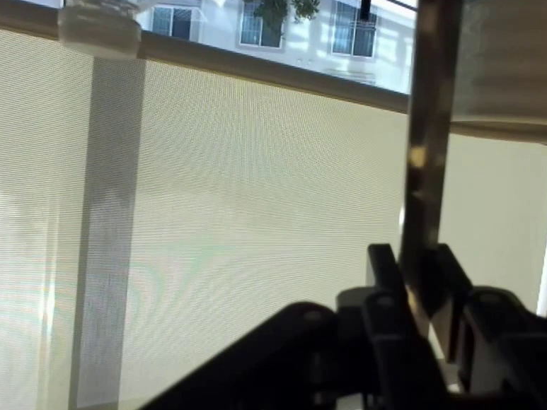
Input: Please tell me the depth of point (422,196) as seen from the camera.
Output: 0.148 metres
Input: Please tell me the depth of point (424,312) as seen from the camera.
Output: 0.159 metres
Input: Please tell me the depth of point (280,346) as seen from the camera.
Output: 0.108 metres
